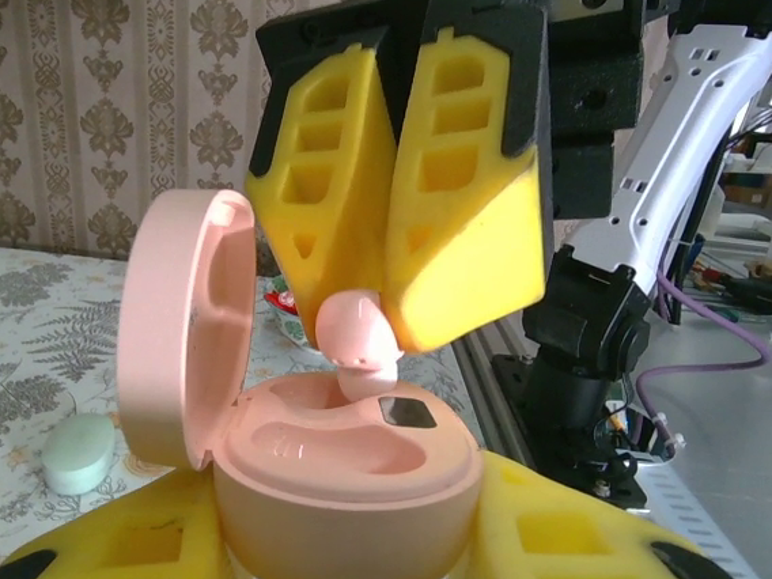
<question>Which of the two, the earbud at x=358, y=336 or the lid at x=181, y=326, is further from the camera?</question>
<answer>the earbud</answer>
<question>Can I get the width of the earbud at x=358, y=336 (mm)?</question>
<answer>around 12 mm</answer>
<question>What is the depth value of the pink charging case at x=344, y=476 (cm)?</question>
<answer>around 6.4 cm</answer>
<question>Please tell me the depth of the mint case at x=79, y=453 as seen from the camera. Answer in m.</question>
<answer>around 0.340 m</answer>
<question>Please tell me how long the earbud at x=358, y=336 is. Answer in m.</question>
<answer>around 0.020 m</answer>
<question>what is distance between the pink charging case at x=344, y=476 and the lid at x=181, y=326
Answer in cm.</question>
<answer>around 2.6 cm</answer>
